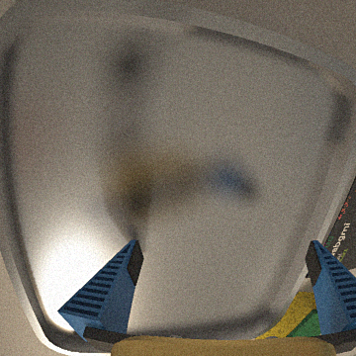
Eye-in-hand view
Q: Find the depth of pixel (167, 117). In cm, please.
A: 12.3 centimetres
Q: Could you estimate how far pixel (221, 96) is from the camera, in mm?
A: 123 millimetres
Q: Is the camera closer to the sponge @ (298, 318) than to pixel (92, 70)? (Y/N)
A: N
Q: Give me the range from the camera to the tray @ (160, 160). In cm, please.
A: 13.2 centimetres
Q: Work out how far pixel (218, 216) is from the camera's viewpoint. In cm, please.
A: 15.3 centimetres
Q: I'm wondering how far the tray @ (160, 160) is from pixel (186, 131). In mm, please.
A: 20 millimetres
